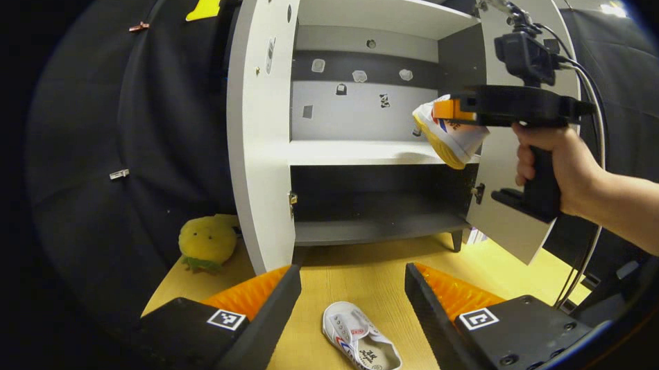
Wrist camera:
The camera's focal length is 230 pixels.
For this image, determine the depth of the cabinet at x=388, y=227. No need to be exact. about 51 centimetres
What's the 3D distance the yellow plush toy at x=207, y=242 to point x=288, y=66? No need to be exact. about 49 centimetres
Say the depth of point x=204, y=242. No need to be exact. about 48 centimetres
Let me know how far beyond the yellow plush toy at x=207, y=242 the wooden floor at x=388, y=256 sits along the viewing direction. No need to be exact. about 9 centimetres
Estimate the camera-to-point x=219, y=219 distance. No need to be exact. about 58 centimetres
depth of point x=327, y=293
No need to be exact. about 45 centimetres
